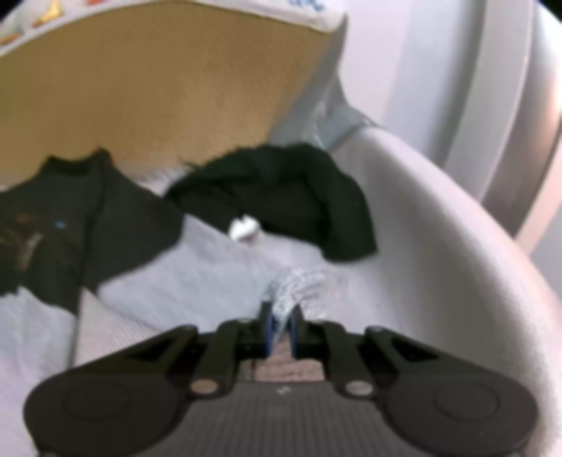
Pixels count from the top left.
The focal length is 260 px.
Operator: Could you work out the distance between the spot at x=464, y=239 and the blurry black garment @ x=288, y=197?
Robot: 23.7 centimeters
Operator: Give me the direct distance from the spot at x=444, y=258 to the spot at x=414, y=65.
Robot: 62.9 centimeters
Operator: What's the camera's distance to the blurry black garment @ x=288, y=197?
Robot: 36.3 centimeters
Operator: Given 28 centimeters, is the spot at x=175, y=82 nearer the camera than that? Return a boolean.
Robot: false
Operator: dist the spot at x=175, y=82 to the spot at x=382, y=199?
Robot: 45.4 centimeters
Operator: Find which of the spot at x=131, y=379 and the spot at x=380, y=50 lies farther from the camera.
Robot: the spot at x=380, y=50
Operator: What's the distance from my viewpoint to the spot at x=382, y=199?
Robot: 32.8 centimeters
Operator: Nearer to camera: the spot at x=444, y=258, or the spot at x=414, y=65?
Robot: the spot at x=444, y=258
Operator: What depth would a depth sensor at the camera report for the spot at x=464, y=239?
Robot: 21.2 centimeters
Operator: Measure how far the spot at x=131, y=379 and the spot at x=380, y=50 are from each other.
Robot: 77.6 centimeters
